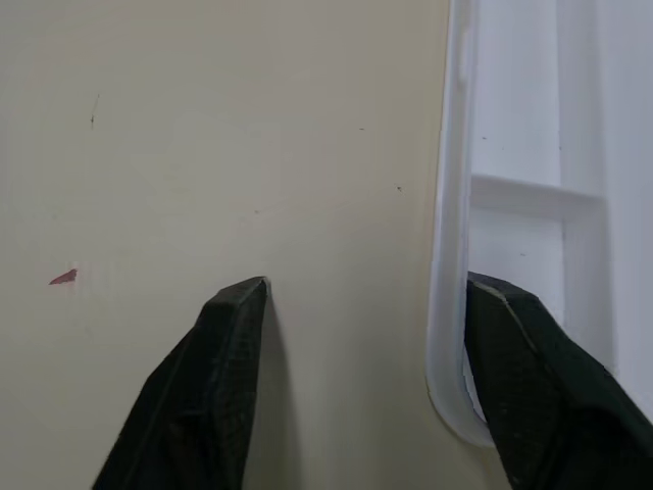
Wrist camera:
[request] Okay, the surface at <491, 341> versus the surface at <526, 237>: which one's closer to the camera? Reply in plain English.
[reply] The nearer one is the surface at <491, 341>.
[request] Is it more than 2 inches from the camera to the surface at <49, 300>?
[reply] Yes.
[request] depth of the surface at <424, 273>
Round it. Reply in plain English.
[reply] 4 inches, roughly.
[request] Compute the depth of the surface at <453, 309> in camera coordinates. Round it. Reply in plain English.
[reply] Depth: 4 inches.
